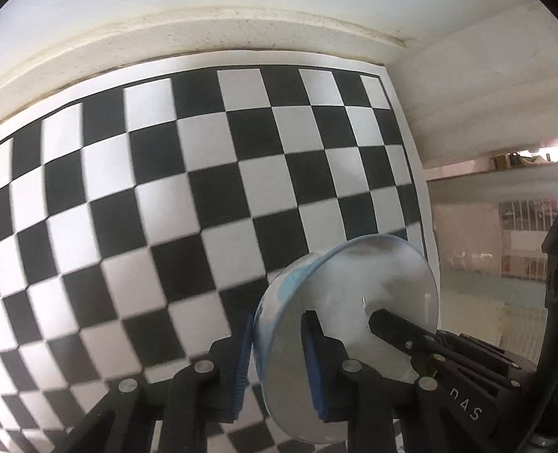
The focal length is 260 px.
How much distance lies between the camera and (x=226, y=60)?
0.715ft

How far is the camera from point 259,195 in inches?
8.92

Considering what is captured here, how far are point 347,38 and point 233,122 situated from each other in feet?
0.573

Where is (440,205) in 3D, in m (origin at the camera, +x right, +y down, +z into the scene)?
(0.289, -0.045, 0.387)

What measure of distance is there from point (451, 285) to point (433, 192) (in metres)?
0.181

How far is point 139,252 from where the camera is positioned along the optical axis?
183 millimetres

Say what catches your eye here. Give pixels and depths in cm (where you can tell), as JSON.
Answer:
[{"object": "black-and-white checkered mat", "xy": [198, 185], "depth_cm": 20.6}, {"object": "cream wall ledge", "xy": [190, 28]}, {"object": "white bowl", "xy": [351, 275]}]

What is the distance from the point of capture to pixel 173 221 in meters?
0.196

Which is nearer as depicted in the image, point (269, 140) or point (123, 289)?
point (123, 289)

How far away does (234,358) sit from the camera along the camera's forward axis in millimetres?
80

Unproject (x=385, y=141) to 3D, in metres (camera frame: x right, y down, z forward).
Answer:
(0.136, -0.111, 0.294)

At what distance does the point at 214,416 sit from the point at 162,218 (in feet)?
0.550

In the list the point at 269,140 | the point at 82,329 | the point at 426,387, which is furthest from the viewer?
the point at 269,140

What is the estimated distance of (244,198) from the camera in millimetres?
221

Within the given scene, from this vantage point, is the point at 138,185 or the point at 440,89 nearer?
the point at 138,185

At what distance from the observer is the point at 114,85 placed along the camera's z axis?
0.175 metres

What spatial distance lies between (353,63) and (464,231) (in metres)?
0.322

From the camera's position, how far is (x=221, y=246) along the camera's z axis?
0.210 m
